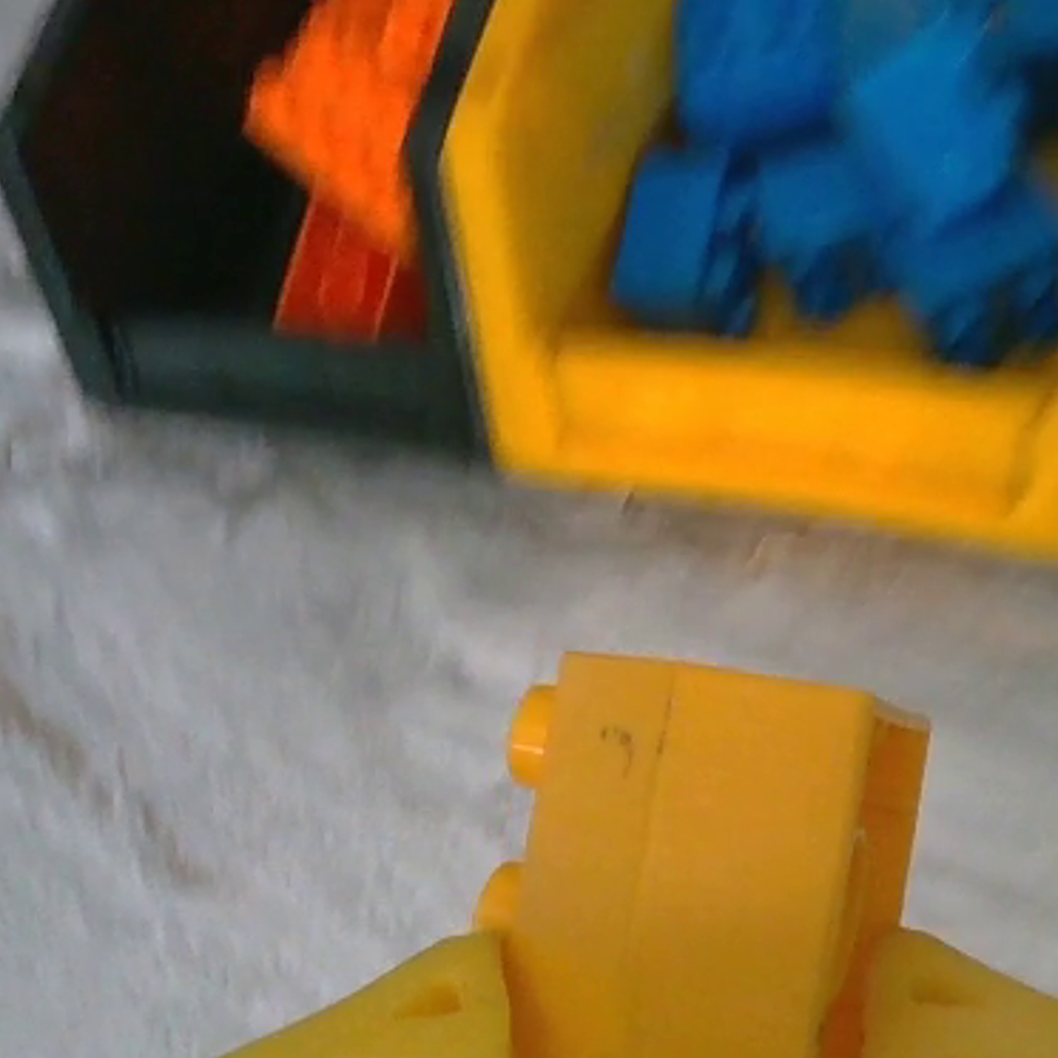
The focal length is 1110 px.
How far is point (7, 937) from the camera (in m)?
0.272
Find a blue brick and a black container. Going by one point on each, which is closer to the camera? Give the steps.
Blue brick: at (686, 277), depth ≈ 22.6 cm
Black container: at (155, 220), depth ≈ 26.9 cm
Comparison: 22.6 < 26.9
Answer: blue brick
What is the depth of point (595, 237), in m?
0.224
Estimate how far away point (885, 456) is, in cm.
19.7
